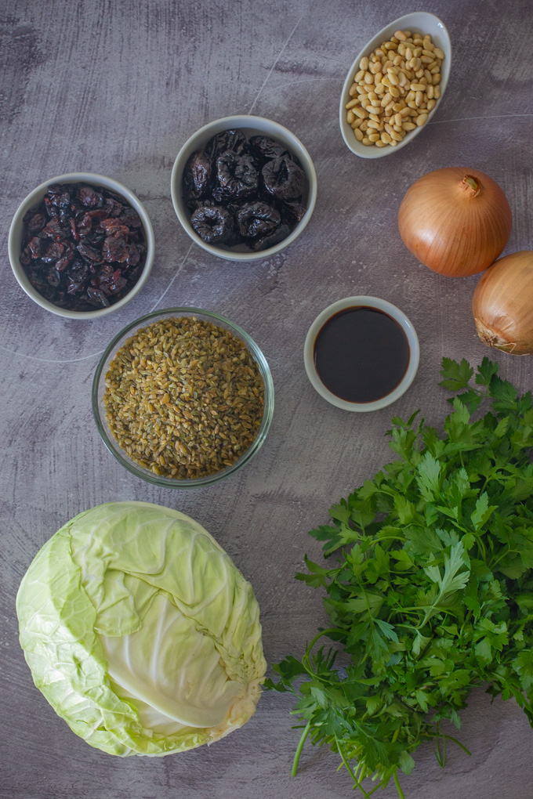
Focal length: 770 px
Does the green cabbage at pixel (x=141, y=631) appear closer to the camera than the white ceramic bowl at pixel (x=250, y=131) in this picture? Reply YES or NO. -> YES
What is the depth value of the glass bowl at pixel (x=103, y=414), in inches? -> Around 22.0 inches.
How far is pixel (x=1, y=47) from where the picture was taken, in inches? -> The depth is 23.3 inches.
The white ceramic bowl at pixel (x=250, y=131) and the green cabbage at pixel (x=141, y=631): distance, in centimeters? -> Approximately 36.1 centimeters.
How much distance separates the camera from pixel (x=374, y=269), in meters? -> Somewhere near 0.591 meters.
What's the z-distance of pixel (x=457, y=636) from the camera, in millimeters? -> It's about 507 millimeters away.
